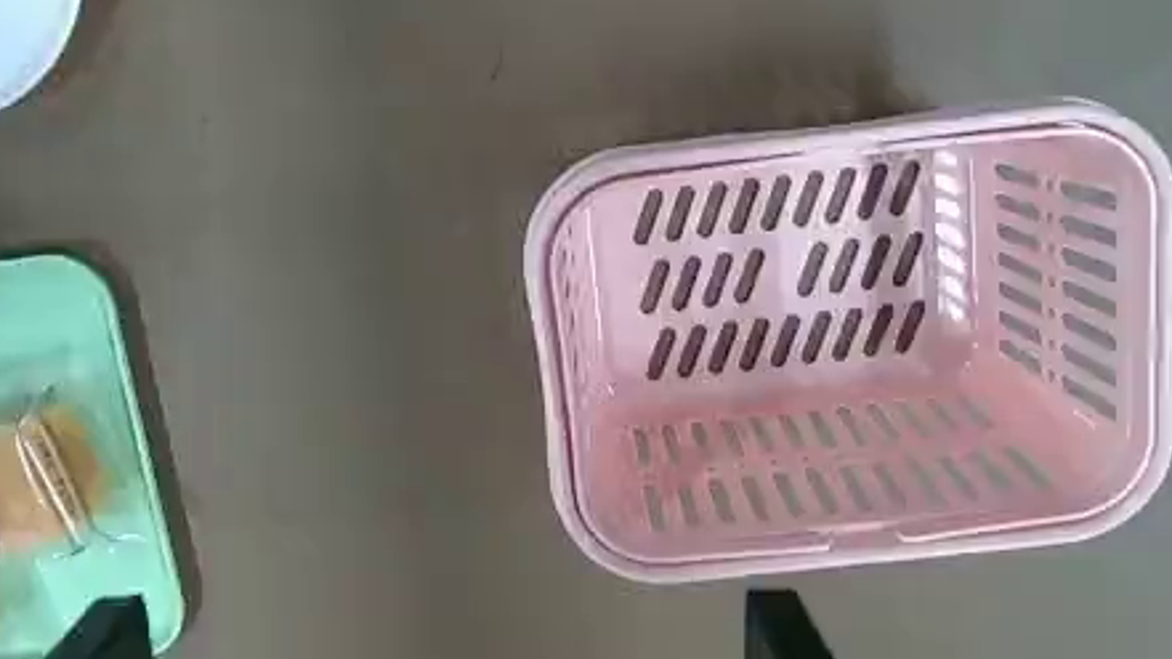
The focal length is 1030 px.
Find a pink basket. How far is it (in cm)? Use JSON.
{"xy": [878, 341], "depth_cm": 59.7}
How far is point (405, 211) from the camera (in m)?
0.594
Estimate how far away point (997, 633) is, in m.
0.633
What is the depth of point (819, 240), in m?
0.586
